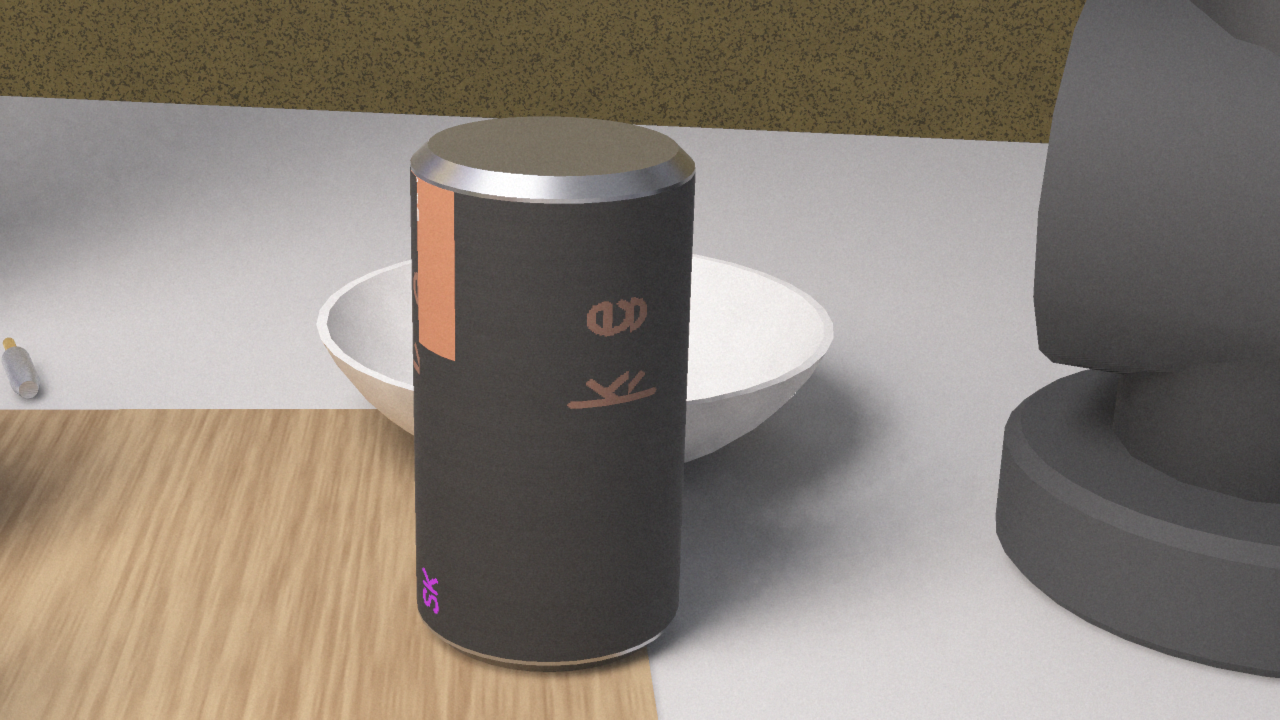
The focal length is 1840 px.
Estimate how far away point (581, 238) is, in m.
0.40
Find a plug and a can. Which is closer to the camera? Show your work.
Plug: pixel (20, 369), depth ≈ 59.7 cm
Can: pixel (550, 386), depth ≈ 41.2 cm
Comparison: 41.2 < 59.7
Closer: can
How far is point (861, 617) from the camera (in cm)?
47.4
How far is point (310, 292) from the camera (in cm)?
70.8
